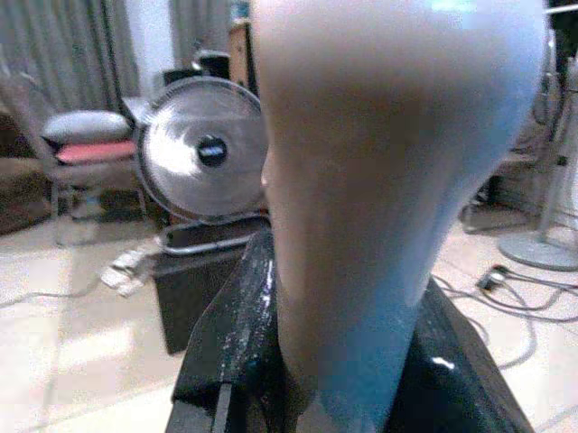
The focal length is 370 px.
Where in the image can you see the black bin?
[194,280]

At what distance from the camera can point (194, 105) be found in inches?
40.82

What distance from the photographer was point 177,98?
102.4cm

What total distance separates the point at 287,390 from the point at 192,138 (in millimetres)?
1045

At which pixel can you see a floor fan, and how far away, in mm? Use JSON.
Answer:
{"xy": [200, 161], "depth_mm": 1037}

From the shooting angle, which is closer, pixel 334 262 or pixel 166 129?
pixel 334 262

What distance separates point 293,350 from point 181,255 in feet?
3.45

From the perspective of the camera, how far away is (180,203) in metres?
1.04

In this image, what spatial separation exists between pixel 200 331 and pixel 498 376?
54 millimetres

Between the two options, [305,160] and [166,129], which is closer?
[305,160]

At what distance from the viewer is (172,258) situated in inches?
41.12

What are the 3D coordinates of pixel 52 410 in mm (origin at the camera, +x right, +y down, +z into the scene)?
(-606, 490, 915)

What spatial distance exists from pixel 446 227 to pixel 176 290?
40.47 inches

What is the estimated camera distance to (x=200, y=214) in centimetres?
106.3

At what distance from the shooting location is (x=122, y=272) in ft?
4.74

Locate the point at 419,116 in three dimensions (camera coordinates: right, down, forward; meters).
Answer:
(0.016, -0.012, 0.045)

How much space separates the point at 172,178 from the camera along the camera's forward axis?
3.356ft

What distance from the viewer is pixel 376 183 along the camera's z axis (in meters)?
0.05
